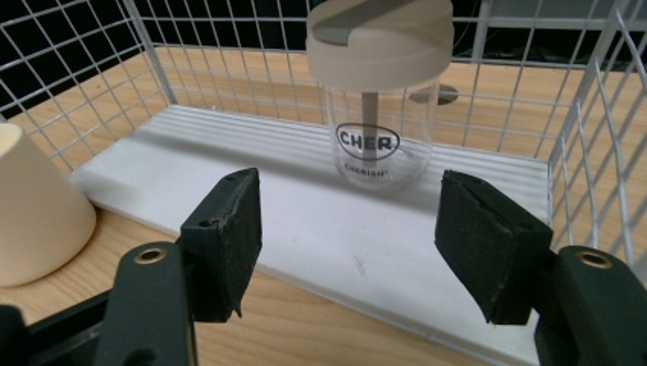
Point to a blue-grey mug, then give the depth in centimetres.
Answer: I'd need a view that shows the blue-grey mug, and this one doesn't.
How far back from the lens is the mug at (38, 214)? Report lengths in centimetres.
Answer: 22.4cm.
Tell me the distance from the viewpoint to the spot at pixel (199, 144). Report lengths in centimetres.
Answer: 32.1cm.
